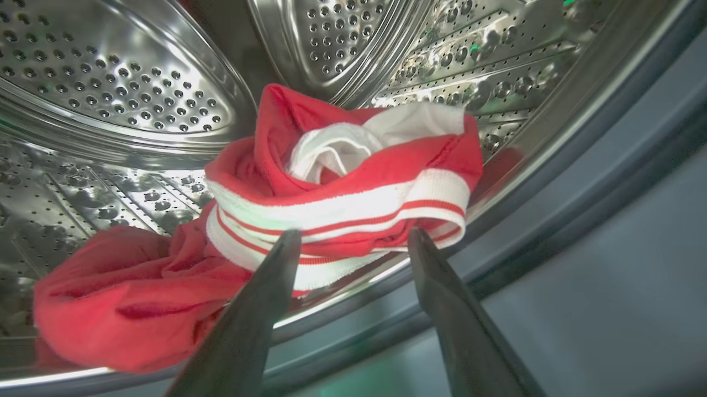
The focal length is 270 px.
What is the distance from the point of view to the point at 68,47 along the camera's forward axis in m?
0.215

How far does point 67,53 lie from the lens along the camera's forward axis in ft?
0.708

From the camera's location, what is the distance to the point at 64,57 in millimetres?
217

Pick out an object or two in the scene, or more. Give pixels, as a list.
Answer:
- perforated steel drum [110, 82]
